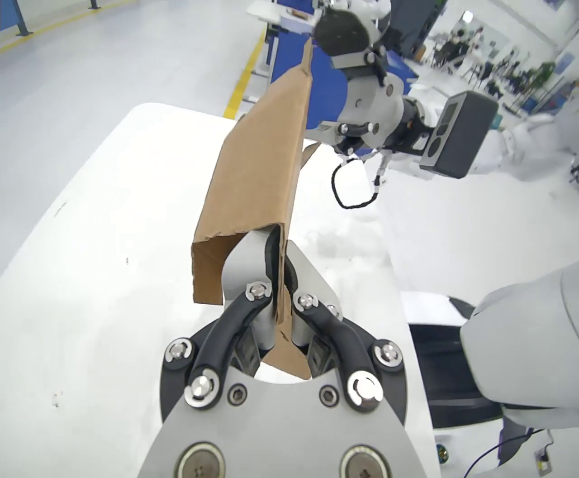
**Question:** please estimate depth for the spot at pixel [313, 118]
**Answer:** 98.1 cm

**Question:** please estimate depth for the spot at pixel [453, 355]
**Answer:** 69.6 cm

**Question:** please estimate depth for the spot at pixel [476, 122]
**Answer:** 16.2 cm

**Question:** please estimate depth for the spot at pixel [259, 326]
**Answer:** 8.9 cm

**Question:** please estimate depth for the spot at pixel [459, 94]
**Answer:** 17.1 cm

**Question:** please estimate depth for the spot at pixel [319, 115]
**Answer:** 96.9 cm

